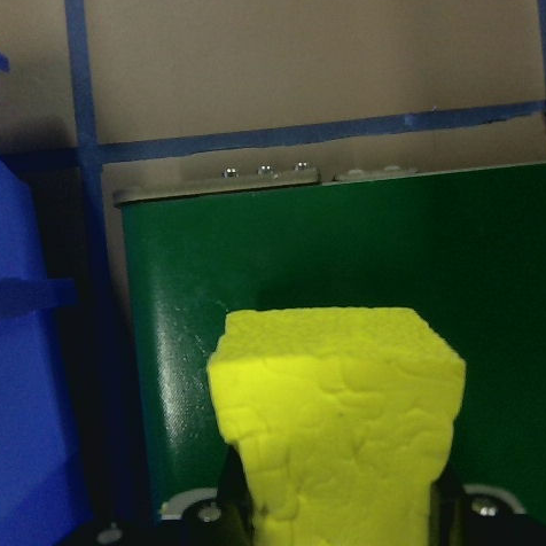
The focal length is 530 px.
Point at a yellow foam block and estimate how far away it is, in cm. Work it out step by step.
Pixel: (337, 437)
Opposite edges: (218, 426), (453, 426)
Size in the image = 453 − 218 = 235 px
Physical size ≈ 5.8 cm
Depth = focal length × physical size ÷ size in the image = 530 × 5.8 ÷ 235 = 13.1 cm
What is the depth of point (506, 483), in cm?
20.1
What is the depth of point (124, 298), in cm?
25.9
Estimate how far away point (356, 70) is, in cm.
25.6
